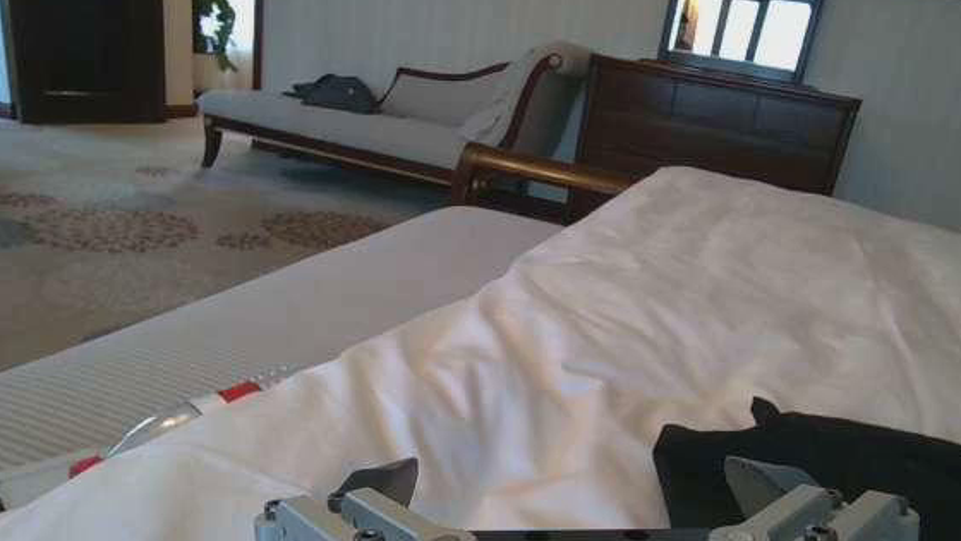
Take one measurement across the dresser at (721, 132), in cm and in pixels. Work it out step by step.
Real size: about 107.3 cm
Edge pixels: (585, 110), (843, 152)
Size in pixels = sqrt((843 - 585)^2 + (152 - 110)^2) = 261 px
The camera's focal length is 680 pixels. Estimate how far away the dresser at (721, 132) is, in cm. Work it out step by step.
Distance = focal length * real size / size in pixels = 680 * 107.3 / 261 = 279.6 cm
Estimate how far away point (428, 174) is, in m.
2.949
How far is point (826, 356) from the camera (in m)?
0.578
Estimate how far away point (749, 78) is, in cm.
290.3
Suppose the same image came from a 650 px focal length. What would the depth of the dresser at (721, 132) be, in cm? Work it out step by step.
Distance = focal length * real size / size in pixels = 650 * 107.3 / 261 = 267.2 cm
